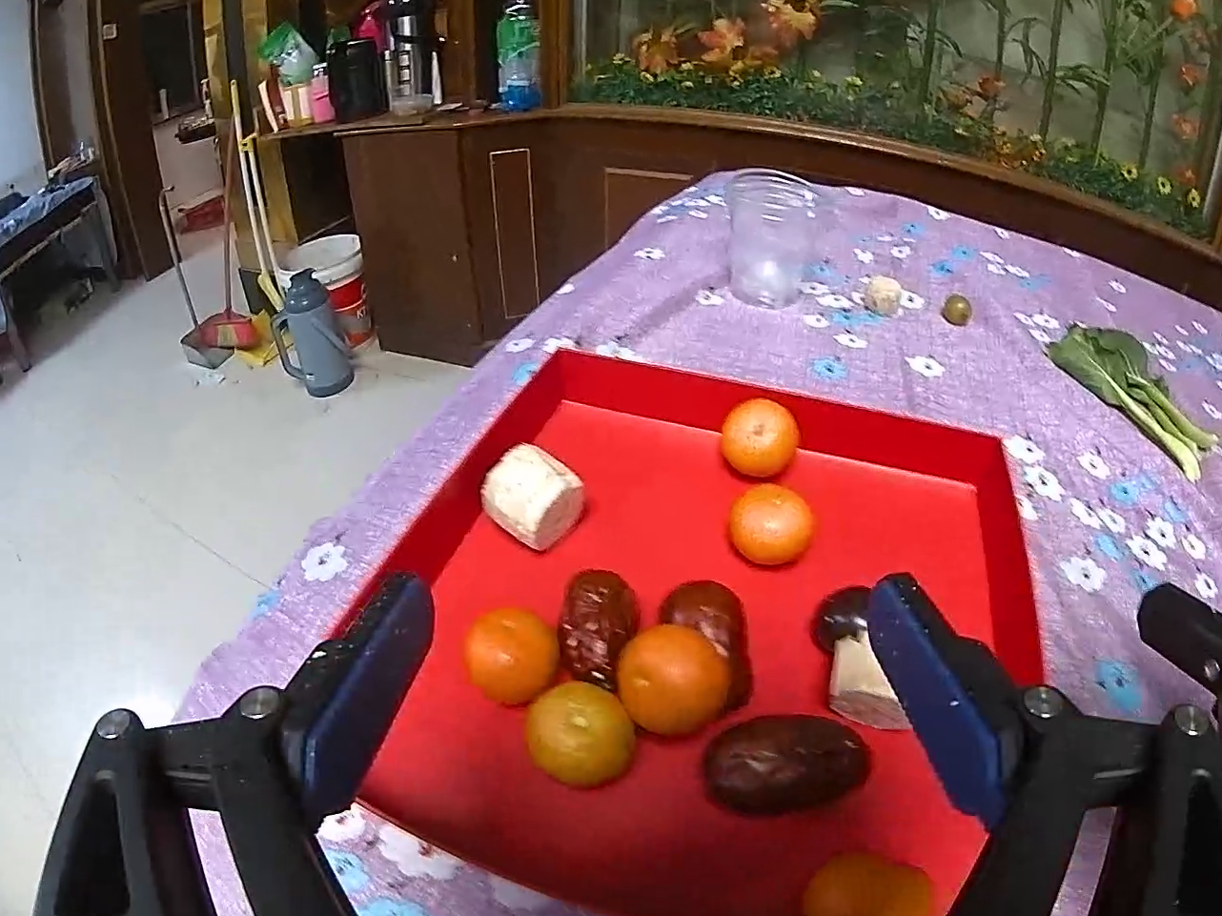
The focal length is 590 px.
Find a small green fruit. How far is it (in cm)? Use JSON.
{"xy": [957, 308], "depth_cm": 40.9}
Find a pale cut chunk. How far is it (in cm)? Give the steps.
Location: (533, 497)
Edges: (496, 463), (570, 530)
Size in the image = √((570 − 496)² + (530 − 463)²) = 100 px
Actual size ≈ 4.0 cm
Distance = focal length × actual size / size in the image = 590 × 4.0 / 100 = 23.6 cm
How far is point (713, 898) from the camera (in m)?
0.13
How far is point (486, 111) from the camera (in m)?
1.30
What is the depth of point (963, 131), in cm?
110.8
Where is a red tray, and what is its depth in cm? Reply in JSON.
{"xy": [1017, 535], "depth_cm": 20.6}
